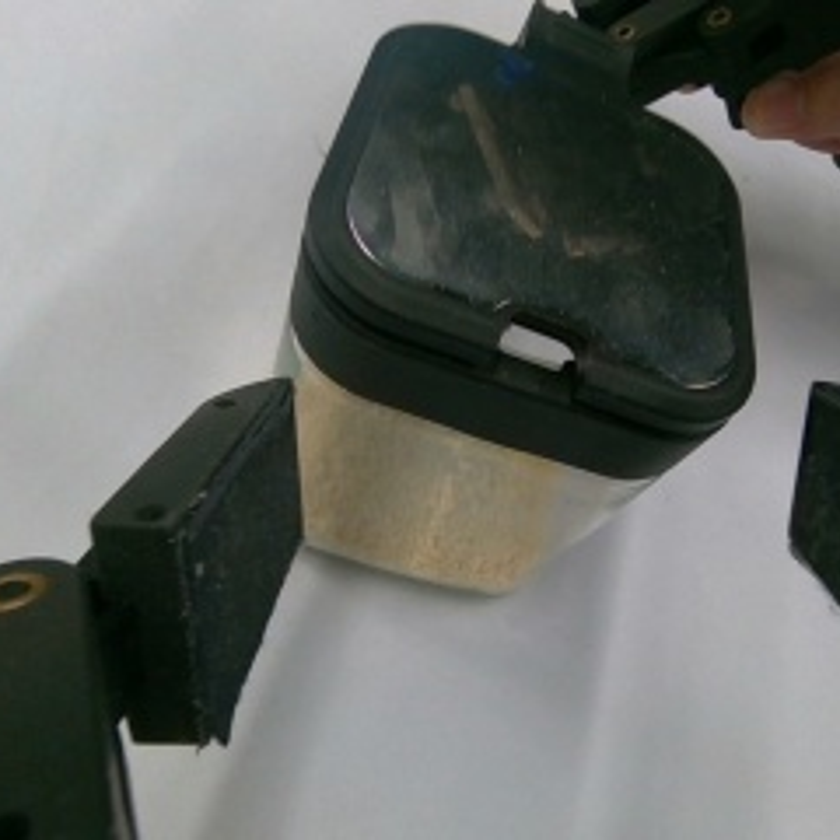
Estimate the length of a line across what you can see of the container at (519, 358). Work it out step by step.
Real size ≈ 7.2 cm
Edge pixels: (302, 262), (743, 400)
Apparent size = √((743 − 302)² + (400 − 262)²) = 462 px
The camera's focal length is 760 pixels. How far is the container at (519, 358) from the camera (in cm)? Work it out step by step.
Distance from the camera = focal length × real size / apparent size = 760 × 7.2 / 462 = 11.8 cm
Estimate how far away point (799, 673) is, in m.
0.20
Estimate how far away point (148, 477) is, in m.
0.07
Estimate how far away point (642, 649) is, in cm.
19.0
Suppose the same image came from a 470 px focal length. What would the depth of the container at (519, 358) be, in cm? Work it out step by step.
Distance from the camera = focal length × real size / apparent size = 470 × 7.2 / 462 = 7.3 cm
